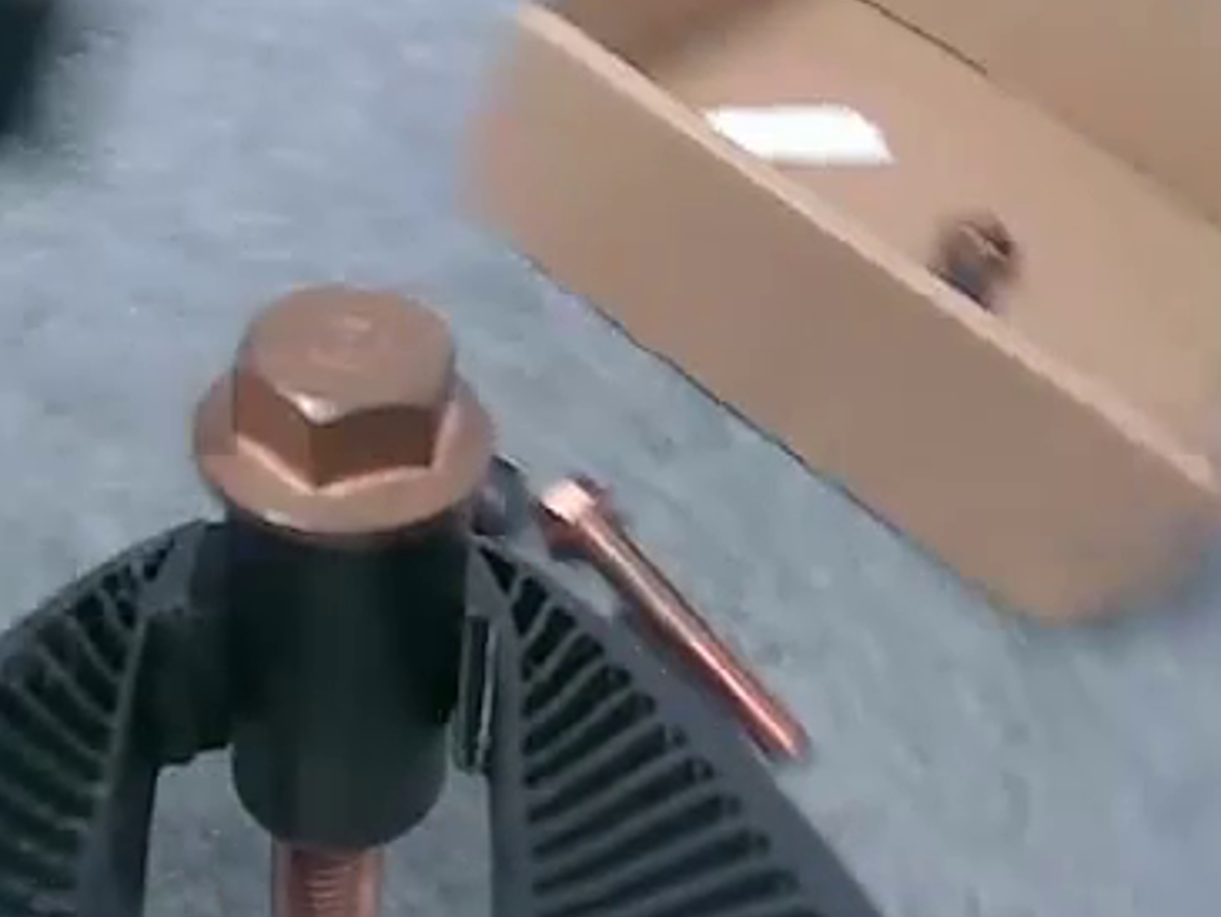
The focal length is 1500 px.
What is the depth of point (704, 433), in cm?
36.4
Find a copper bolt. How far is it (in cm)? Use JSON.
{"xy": [580, 527], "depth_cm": 33.4}
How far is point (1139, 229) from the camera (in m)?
0.43
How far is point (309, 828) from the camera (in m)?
0.13
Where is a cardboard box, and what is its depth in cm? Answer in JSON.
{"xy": [1195, 169], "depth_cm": 45.8}
